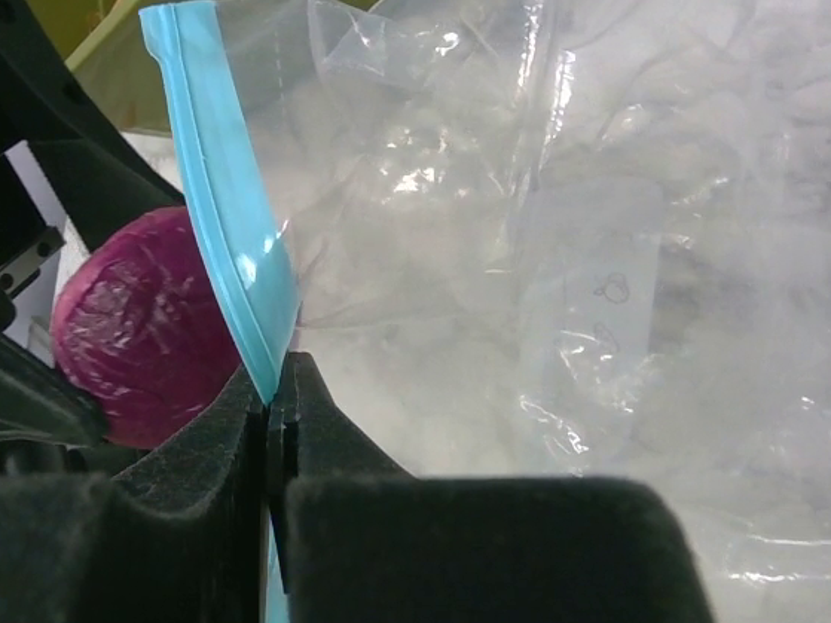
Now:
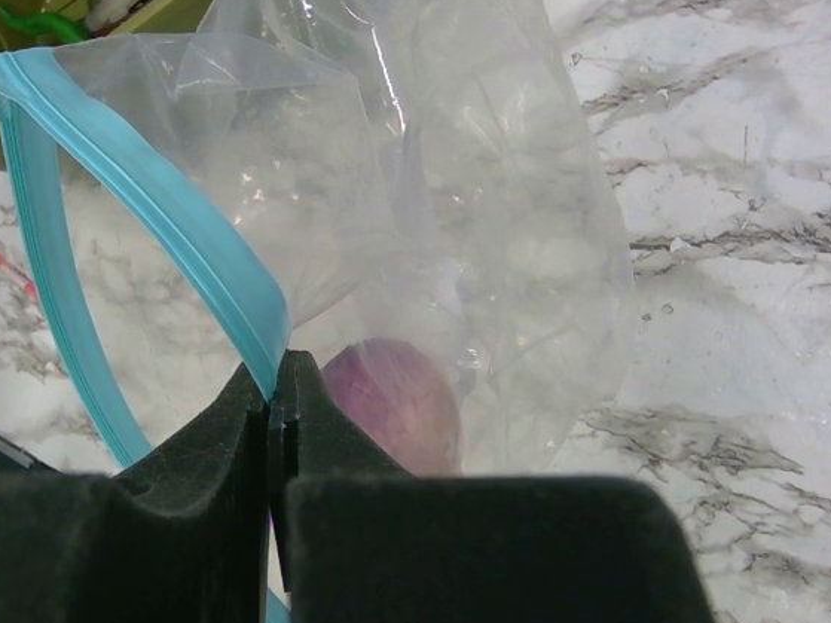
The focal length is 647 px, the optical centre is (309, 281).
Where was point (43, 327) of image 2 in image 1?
hidden
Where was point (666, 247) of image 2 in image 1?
out of view
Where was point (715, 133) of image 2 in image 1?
out of view
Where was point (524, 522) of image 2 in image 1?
on the gripper
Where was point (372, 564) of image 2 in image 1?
on the gripper
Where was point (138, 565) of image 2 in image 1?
on the gripper
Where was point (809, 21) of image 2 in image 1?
out of view
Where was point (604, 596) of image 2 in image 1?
on the gripper
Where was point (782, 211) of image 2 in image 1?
out of view
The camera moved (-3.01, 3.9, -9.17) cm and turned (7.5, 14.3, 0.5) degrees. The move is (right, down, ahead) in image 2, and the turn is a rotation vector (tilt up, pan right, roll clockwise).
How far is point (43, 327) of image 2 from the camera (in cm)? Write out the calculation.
Match in image 1: hidden, so can't triangulate
Depth by eye ≈ 64.3 cm
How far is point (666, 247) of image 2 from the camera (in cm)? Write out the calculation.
Match in image 1: out of view, so can't triangulate
Depth by eye ≈ 36.9 cm
